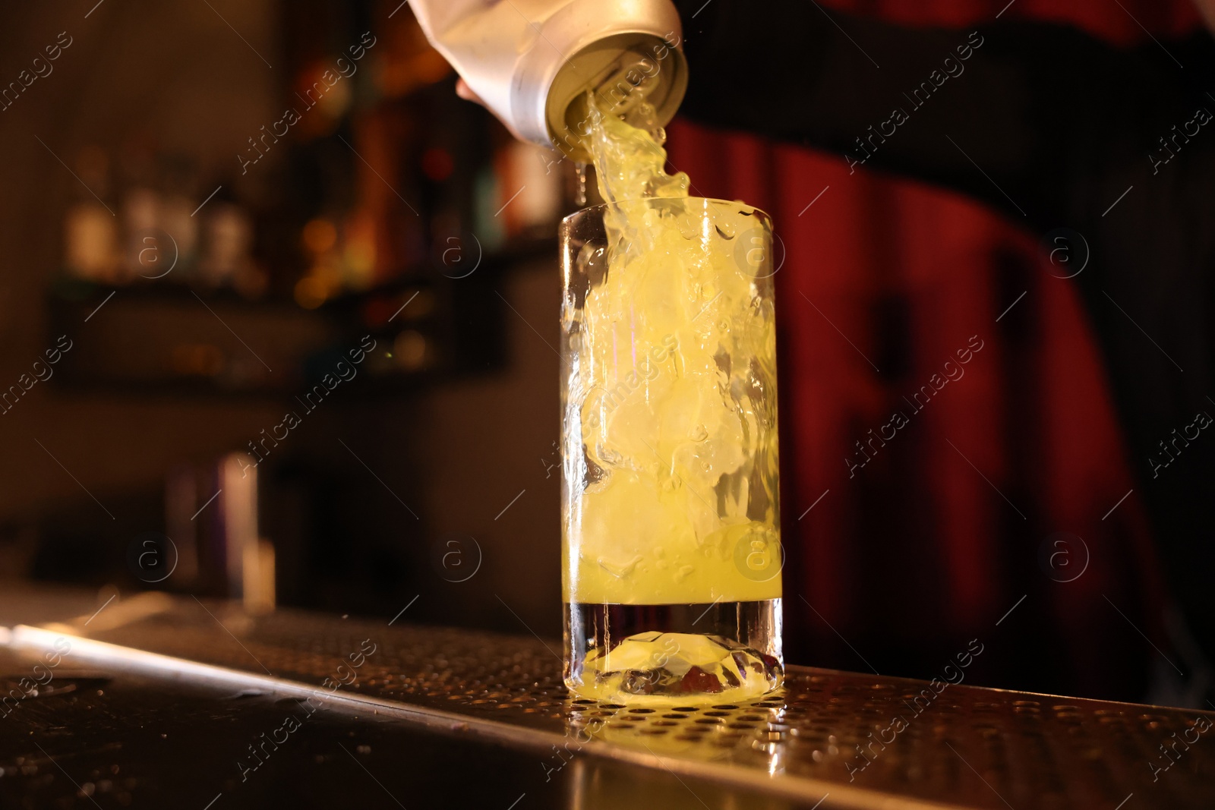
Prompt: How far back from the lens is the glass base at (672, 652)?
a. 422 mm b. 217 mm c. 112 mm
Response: a.

